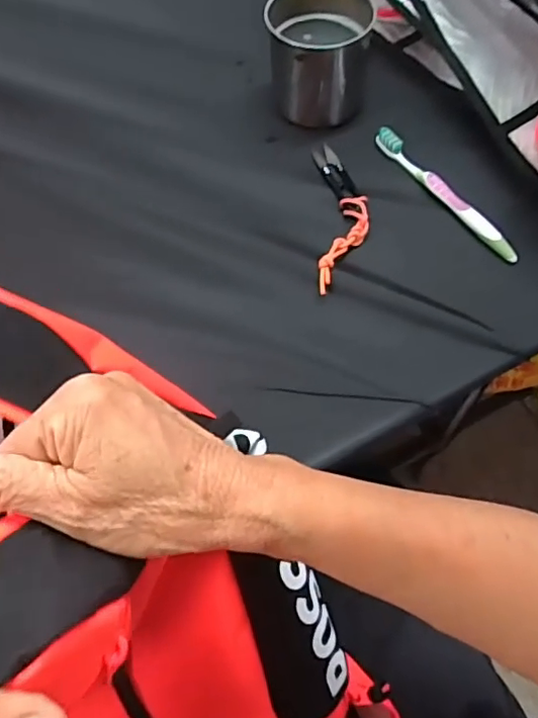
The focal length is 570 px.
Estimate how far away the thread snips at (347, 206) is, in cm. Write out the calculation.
Edge pixels: (320, 143), (326, 295)
Physical size across the view: about 13.9 cm
Apparent size = sqrt((326 - 320)^2 + (295 - 143)^2) = 152 px
Distance = focal length * physical size / apparent size = 570 * 13.9 / 152 = 52.1 cm
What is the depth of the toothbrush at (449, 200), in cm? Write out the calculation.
Edge pixels: (377, 132), (516, 262)
Physical size across the view: about 18.0 cm
Apparent size = sqrt((516 - 377)^2 + (262 - 132)^2) = 190 px
Distance = focal length * physical size / apparent size = 570 * 18.0 / 190 = 54.0 cm
